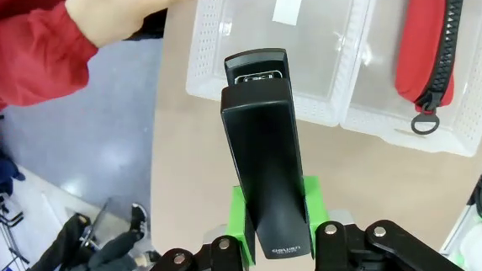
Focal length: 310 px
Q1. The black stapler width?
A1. around 1.0 inches

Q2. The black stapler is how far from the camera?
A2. around 4.6 inches

